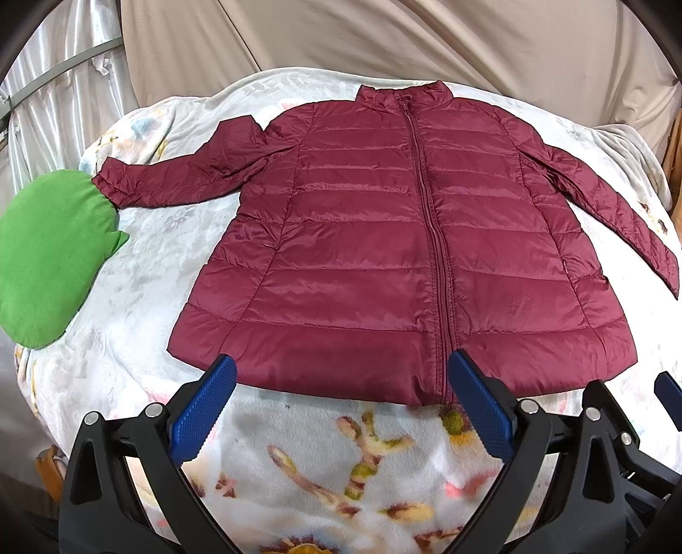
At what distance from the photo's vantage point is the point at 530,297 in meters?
0.21

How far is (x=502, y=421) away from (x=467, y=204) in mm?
284

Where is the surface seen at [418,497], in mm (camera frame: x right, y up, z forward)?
(60, -169, 143)

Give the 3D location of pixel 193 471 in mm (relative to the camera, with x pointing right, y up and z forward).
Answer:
(-134, -176, 163)

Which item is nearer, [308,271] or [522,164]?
[308,271]

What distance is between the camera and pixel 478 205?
11.23 inches

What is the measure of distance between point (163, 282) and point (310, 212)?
21.5cm

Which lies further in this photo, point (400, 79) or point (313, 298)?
point (400, 79)

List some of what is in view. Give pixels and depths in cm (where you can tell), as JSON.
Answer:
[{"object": "green cushion", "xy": [47, 256]}, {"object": "floral blanket", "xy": [324, 469], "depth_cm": 16.7}, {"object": "maroon puffer jacket", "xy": [384, 239], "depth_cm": 26.9}]

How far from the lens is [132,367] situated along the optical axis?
0.22 meters

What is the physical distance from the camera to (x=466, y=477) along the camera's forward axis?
0.478 ft

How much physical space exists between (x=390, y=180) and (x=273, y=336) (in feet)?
0.80

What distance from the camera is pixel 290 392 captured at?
0.635ft

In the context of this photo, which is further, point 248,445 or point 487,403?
point 248,445

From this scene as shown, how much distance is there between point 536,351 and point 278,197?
13.39 inches

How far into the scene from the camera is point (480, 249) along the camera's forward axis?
248mm

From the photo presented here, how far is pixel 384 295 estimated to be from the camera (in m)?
0.23

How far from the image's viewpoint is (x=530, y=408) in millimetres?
61
